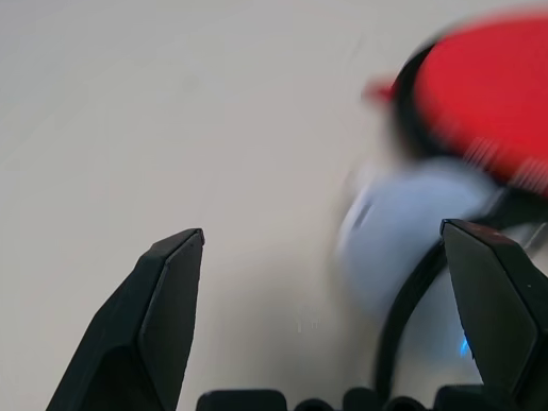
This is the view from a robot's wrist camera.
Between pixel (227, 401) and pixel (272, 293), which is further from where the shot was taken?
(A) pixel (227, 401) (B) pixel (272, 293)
B

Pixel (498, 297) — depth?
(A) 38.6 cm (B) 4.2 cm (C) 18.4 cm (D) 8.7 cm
D

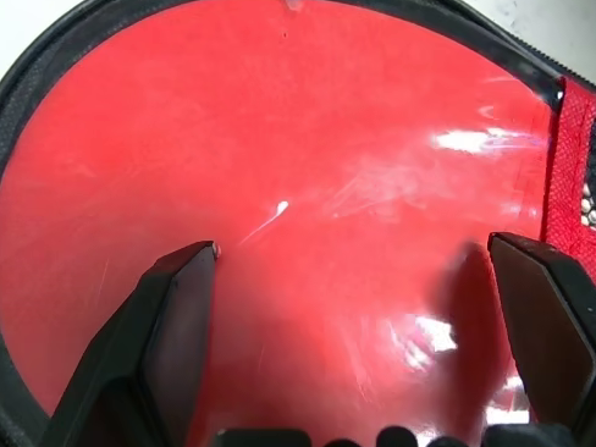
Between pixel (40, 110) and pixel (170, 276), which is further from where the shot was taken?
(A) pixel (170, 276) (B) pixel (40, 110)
B

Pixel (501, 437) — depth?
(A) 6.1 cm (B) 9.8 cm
A

